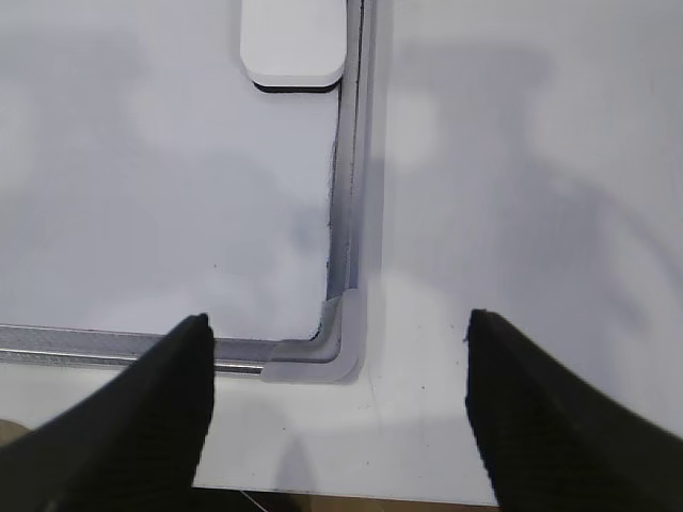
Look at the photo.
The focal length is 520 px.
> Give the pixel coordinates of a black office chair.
Not visible
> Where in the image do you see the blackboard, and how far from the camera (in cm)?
(344, 268), 27.7 centimeters
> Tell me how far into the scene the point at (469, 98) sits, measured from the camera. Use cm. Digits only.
33.1
